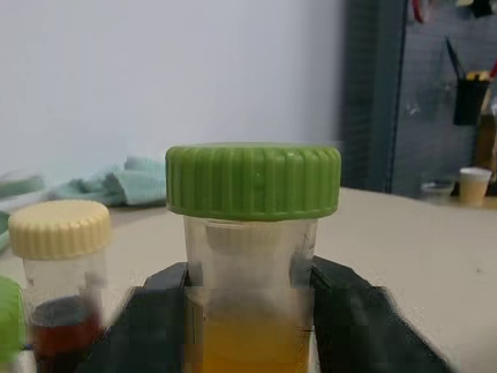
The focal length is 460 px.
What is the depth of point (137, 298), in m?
0.083
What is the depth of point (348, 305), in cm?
7.6
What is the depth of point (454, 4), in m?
1.065
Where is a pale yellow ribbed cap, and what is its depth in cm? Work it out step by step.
Pixel: (55, 230)
Opposite edges: (10, 232), (110, 227)
Apparent size = √((110 - 10)² + (232 - 227)²) = 100 px
Real size ≈ 3.2 cm
Distance = focal length · real size / apparent size = 460 · 3.2 / 100 = 14.7 cm
